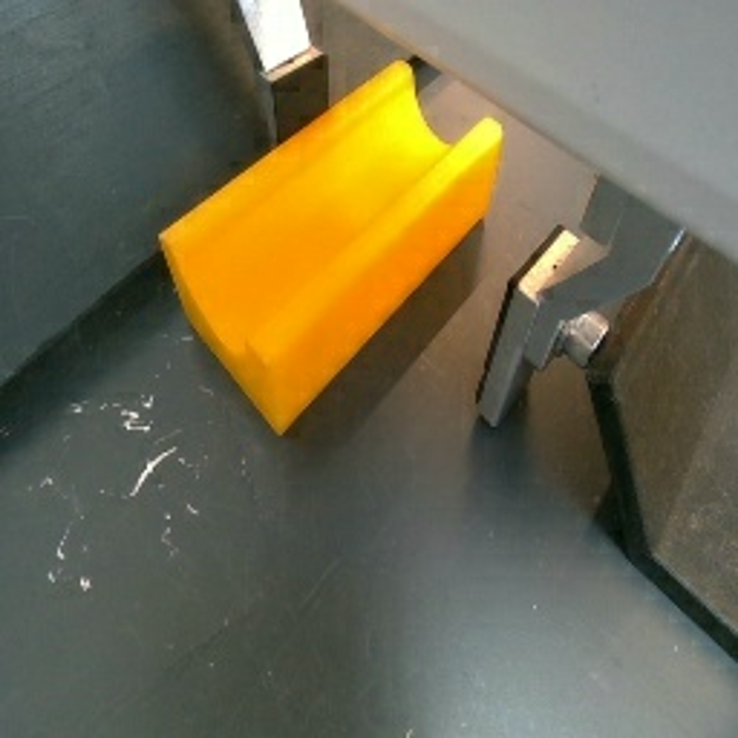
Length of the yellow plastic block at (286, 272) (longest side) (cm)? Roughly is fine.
~10 cm
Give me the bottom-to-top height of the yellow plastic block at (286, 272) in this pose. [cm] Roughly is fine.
~3 cm
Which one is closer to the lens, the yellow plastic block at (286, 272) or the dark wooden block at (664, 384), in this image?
The dark wooden block
